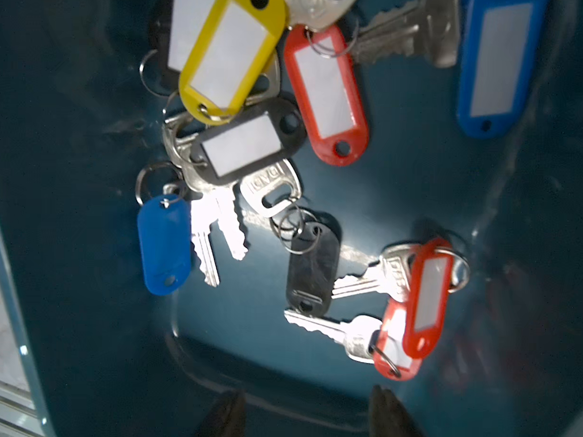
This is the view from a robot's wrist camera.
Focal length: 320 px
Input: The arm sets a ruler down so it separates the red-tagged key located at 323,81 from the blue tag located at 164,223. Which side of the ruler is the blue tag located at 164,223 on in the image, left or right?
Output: left
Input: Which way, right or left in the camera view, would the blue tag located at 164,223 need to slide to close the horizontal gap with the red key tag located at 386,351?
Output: right
